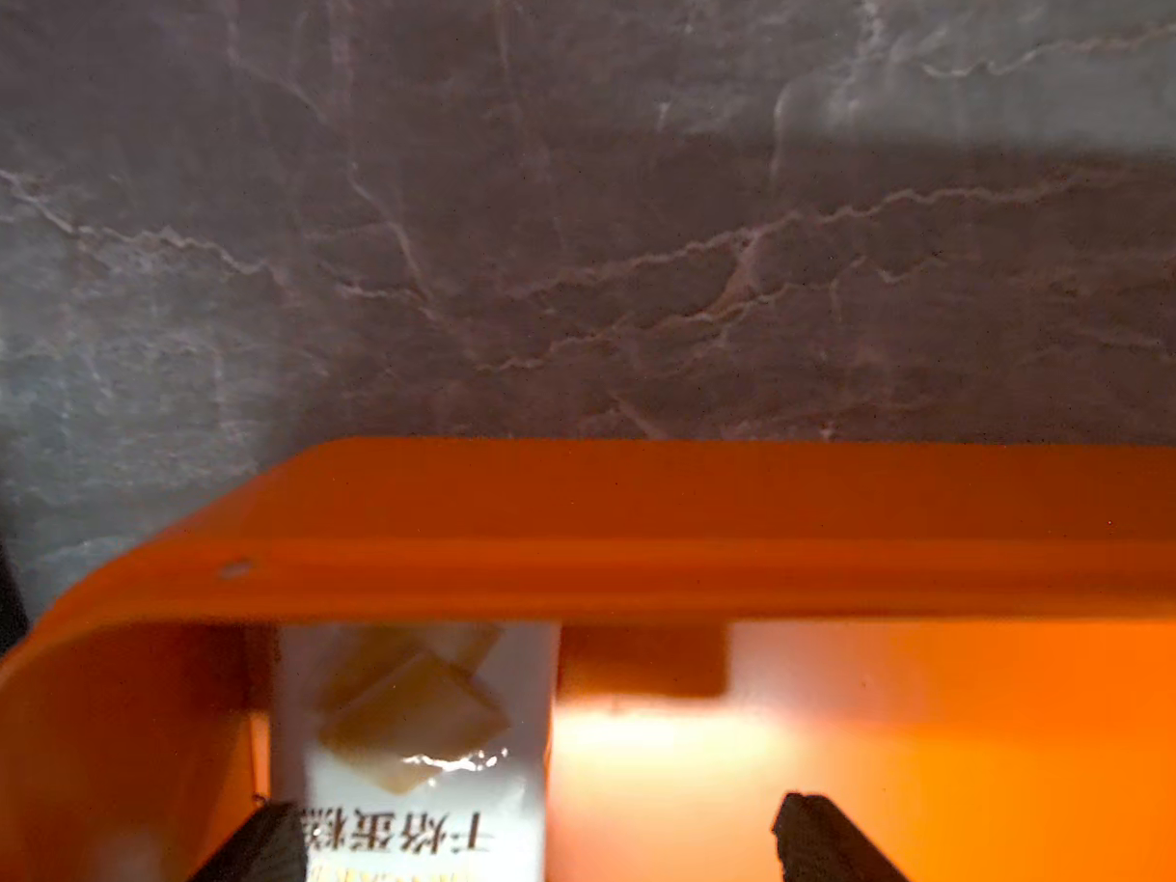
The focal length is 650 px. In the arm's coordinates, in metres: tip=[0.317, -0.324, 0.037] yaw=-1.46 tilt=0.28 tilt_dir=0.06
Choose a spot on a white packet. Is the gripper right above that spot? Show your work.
White packet: at (411, 711)
Spot straight below the gripper: (542, 796)
Error right in the image ≈ -0.020 m
Error up in the image ≈ 0.015 m
Image right, in the arm's axes = (cos(yaw), sin(yaw)) = (cos(-1.46), sin(-1.46)) = (0.111, -0.994)
Image up, in the arm's axes = (-sin(yaw), cos(yaw)) = (0.994, 0.111)
Move = error right * image right + error up * image up = -0.020 * (0.111, -0.994) + 0.015 * (0.994, 0.111) = (0.013, 0.022) m
New position = tip + move = (0.317, -0.324) + (0.013, 0.022) = (0.330, -0.302) m
Length of the move = sqrt(0.013^2 + 0.022^2) = 0.026 m
Lined up (within 0.02 m)? 0.026 >= 0.02, so no
